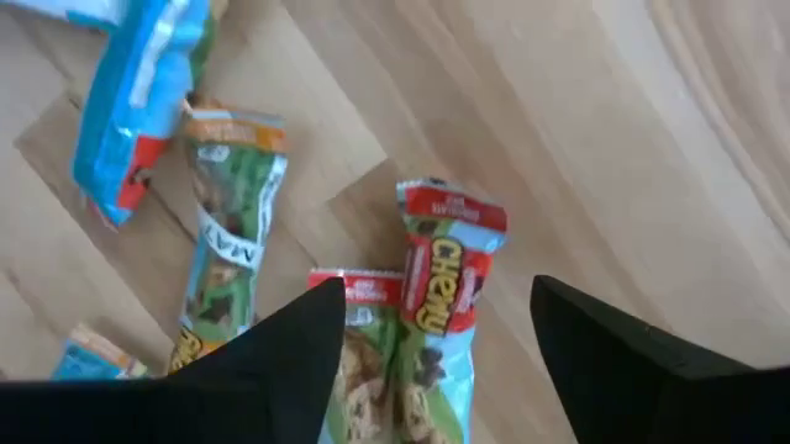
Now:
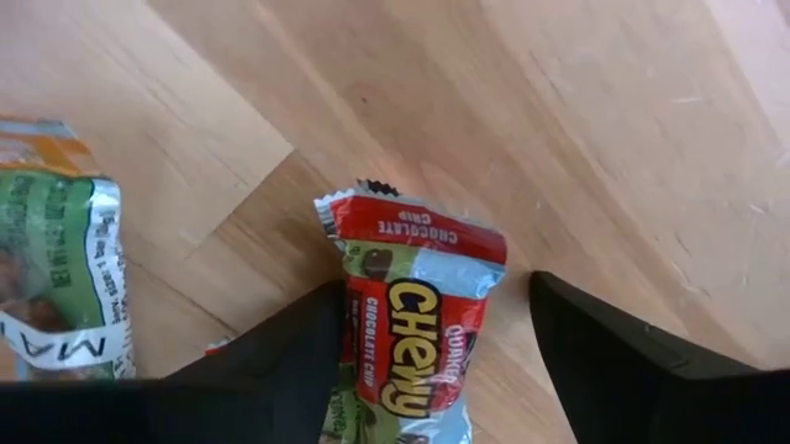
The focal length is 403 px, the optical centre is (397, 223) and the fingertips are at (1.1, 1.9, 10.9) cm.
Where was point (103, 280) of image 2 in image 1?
[262, 216]
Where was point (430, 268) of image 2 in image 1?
[460, 231]
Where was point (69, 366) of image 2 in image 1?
[234, 261]
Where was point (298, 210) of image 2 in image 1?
[381, 195]
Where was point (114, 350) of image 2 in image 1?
[255, 261]
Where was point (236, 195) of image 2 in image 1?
[347, 181]
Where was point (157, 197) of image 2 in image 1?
[302, 175]
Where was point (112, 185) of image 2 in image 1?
[284, 160]
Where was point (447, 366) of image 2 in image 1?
[461, 298]
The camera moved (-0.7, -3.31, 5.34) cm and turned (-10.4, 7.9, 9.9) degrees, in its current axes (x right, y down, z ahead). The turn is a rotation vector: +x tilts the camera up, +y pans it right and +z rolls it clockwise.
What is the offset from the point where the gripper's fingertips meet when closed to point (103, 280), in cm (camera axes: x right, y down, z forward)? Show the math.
Same point in image 1: (262, 216)
Lens distortion: small
Corrected for the turn = (262, 216) rotated by (10.4, -7.9, -9.9) degrees = (189, 170)
Parallax in y = 170 − 280 = -110 px
Pixels from centre = 170 − 223 = -53 px
Depth = (focal length × move down − pixels from centre × move ahead) / parallax = (403 × (-3.31) − (-53) × 5.34) / (-110) = (-1333.93 − (-283.02)) / (-110) = -1050.91 / (-110) = 9.6 cm
Right of the camera = (x − centre x) × depth / focal length = (103 − 397) × 9.6 / 403 = -7.0 cm
Down from the camera = (y − centre y) × depth / focal length = (280 − 223) × 9.6 / 403 = 1.4 cm
From the fingertips = (right, down, depth) − fingertips = (-7.0, 1.4, 9.6) − (1.1, 1.9, 10.9) = (-8.1, -0.5, -1.3) cm
Would the fingertips close on that exact spot? no
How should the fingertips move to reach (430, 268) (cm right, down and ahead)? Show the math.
Same point in image 1: (460, 231)
Lens distortion: small
Corrected for the turn = (460, 231) rotated by (10.4, -7.9, -9.9) degrees = (399, 152)
Parallax in y = 152 − 268 = -116 px
Pixels from centre = 152 − 223 = -71 px
Depth = (focal length × move down − pixels from centre × move ahead) / parallax = (403 × (-3.31) − (-71) × 5.34) / (-116) = (-1333.93 − (-379.14)) / (-116) = -954.79 / (-116) = 8.2 cm
Right of the camera = (x − centre x) × depth / focal length = (430 − 397) × 8.2 / 403 = 0.7 cm
Down from the camera = (y − centre y) × depth / focal length = (268 − 223) × 8.2 / 403 = 0.9 cm
From the fingertips = (right, down, depth) − fingertips = (0.7, 0.9, 8.2) − (1.1, 1.9, 10.9) = (-0.4, -1.0, -2.7) cm
Would the fingertips close on that exact spot? no
